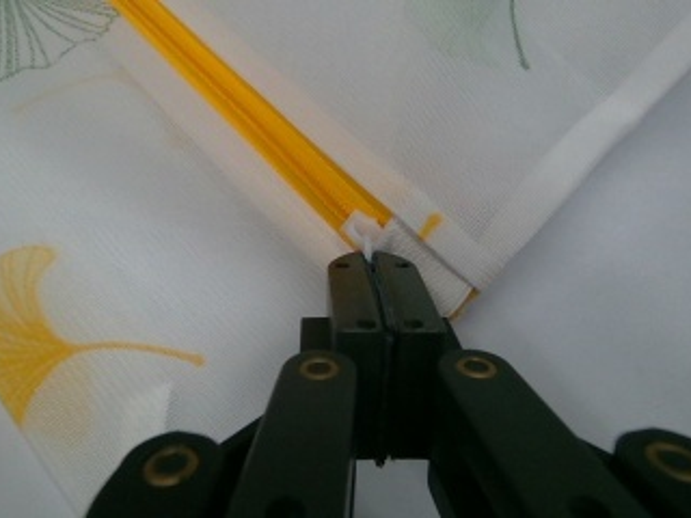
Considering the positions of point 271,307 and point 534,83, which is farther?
point 534,83

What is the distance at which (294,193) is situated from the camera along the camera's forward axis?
132 mm

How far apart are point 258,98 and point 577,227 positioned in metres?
0.104

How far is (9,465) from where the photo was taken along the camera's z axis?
0.110 meters

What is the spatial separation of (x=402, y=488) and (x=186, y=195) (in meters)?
0.096

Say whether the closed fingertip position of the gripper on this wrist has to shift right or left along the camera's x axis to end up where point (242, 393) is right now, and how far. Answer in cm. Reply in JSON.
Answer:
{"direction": "left", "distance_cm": 2.9}

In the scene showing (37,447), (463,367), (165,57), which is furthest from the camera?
(165,57)

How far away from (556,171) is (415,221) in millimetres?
51

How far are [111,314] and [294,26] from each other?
0.358 ft

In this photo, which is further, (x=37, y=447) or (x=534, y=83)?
(x=534, y=83)

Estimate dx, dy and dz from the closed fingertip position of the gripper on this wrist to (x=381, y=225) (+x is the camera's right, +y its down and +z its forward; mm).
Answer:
(5, -15, 8)

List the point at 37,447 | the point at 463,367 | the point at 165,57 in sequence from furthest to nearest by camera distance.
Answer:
the point at 165,57, the point at 37,447, the point at 463,367

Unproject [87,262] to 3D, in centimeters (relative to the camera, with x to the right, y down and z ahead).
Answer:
(-7.2, 0.1, 12.8)

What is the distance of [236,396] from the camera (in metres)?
0.111

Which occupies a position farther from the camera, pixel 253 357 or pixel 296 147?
pixel 296 147

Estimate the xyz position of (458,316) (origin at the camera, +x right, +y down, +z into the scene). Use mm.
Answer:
(30, 15, 124)

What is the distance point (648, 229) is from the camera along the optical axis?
0.473 feet

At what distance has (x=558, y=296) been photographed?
5.33 inches

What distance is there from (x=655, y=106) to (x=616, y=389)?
0.310 feet

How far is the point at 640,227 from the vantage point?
144 mm

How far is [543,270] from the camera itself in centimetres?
13.6

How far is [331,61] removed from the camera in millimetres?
155

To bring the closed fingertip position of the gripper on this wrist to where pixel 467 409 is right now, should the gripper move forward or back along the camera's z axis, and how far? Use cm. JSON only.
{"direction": "back", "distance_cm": 5.7}

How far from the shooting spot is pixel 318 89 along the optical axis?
0.504 ft

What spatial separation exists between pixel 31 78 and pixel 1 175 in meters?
0.034

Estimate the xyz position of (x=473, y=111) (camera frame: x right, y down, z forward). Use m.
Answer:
(0.041, -0.047, 0.151)

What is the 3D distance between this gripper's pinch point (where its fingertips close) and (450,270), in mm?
25
